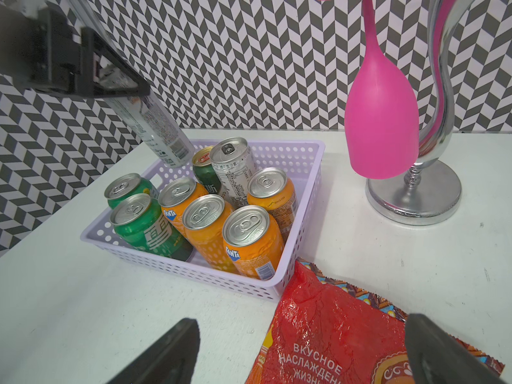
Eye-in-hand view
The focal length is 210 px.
To bring the tool in line with the pale-lilac basket at (178, 266), nudge it left.
The alignment correction needed for the hanging pink goblet at (380, 126) in the gripper frame is 90 millimeters right and 52 millimeters up.
To line the gripper up with the red snack bag at (331, 332), it should move 42 millimeters right and 127 millimeters down.
In the photo, the chrome stand at (414, 196) is found to the right of the gripper.
The Euclidean distance from the gripper fingertips to the slim silver can at (234, 166) is 223 millimeters.
The distance between the lens and the hanging pink goblet at (380, 126) is 216 millimeters.
Ignoring sideways offset, the pale-lilac basket at (178, 266) is ahead of the fingertips along the approach axis by 144 millimeters.
The z-distance from the camera to the red snack bag at (331, 332) is 223 millimeters.
